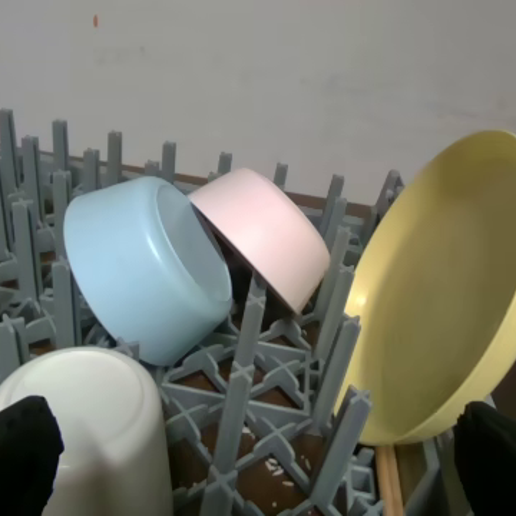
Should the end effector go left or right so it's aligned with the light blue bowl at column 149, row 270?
Left.
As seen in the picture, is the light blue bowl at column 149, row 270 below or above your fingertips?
Above.
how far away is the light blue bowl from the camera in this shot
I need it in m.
0.241 m.
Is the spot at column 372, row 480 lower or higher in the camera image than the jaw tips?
Lower.
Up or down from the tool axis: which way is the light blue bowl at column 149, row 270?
Down.
